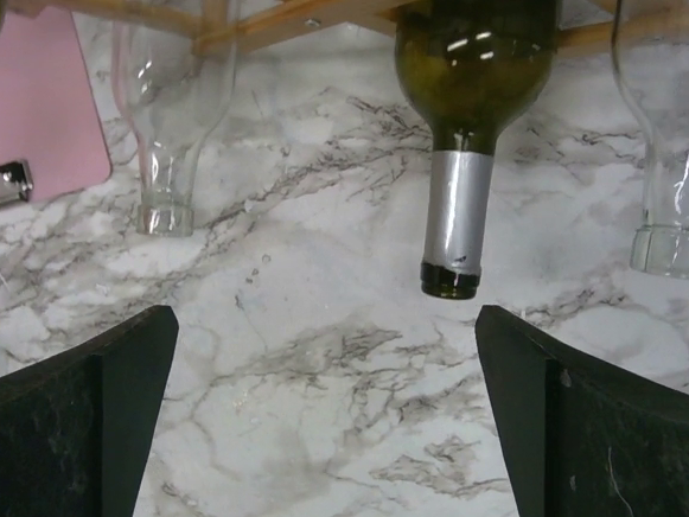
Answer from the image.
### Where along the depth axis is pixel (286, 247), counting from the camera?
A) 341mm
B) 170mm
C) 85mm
A) 341mm

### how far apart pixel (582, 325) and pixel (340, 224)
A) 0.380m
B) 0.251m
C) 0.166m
C) 0.166m

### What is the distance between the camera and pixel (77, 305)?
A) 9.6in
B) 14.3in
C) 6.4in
B) 14.3in

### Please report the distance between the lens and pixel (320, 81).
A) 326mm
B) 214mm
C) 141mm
A) 326mm

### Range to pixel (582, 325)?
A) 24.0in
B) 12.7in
B) 12.7in

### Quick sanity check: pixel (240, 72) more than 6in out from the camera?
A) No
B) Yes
B) Yes

